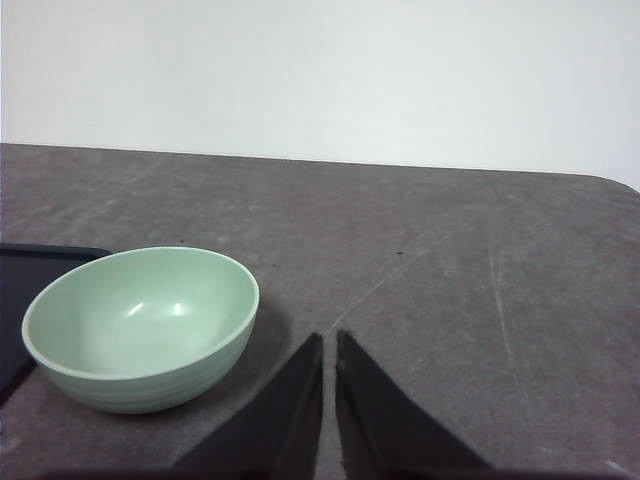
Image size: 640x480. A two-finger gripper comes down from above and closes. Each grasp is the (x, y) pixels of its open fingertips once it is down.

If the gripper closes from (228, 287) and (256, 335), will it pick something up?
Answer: No

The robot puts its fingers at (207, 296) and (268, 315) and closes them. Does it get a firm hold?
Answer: No

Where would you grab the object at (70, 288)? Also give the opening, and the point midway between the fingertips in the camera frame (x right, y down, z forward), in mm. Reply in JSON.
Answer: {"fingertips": [[18, 350], [109, 340]], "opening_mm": 52, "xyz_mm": [-166, 67, 286]}

